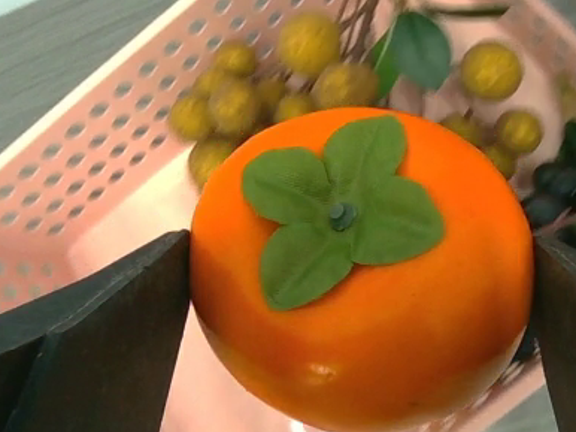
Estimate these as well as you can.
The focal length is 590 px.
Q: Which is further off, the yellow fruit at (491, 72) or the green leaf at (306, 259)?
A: the yellow fruit
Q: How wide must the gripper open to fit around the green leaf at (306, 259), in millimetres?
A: approximately 19 millimetres
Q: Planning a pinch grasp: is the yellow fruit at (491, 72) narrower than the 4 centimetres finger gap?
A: yes
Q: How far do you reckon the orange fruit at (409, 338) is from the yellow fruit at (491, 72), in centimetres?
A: approximately 15.4 centimetres
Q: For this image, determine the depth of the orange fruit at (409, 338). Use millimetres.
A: approximately 110 millimetres
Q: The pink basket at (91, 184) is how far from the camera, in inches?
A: approximately 11.9 inches
